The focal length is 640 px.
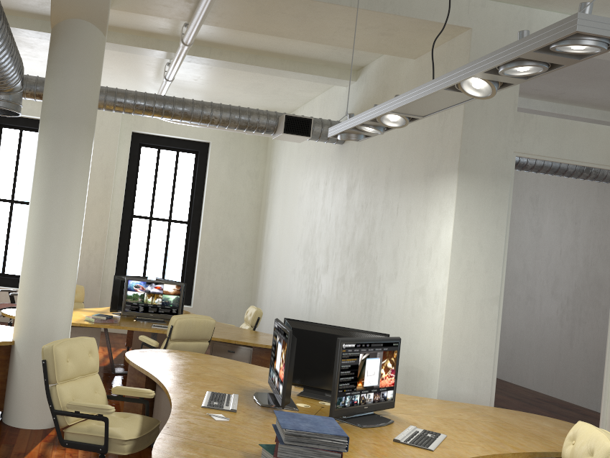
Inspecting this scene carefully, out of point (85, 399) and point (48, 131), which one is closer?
point (85, 399)

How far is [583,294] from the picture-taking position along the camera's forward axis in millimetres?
11460

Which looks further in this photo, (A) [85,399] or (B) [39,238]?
(B) [39,238]

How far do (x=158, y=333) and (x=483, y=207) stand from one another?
5.27 m

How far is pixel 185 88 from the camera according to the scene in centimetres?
1052

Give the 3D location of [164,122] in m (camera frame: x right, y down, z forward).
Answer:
(-2.75, -2.10, 12.29)

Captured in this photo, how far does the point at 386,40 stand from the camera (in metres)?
6.90

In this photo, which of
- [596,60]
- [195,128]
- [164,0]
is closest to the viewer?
[164,0]

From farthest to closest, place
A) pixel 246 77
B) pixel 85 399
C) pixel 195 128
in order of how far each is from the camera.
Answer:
pixel 195 128
pixel 246 77
pixel 85 399

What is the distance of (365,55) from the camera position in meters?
8.32

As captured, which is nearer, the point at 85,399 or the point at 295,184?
the point at 85,399

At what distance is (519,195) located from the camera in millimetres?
13268

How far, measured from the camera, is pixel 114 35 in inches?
311

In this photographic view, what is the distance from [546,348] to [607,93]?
186 inches

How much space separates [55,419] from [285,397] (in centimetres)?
151

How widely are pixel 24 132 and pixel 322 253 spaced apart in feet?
39.5

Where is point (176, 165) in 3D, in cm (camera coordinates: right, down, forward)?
(-258, -128, 1266)

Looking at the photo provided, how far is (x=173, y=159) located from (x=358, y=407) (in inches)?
666

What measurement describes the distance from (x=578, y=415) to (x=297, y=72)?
255 inches

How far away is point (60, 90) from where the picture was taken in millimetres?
5451

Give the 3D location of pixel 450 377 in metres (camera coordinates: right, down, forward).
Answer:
(1.32, 1.37, 6.32)

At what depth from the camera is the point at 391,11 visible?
619 centimetres

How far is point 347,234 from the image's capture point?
28.4ft
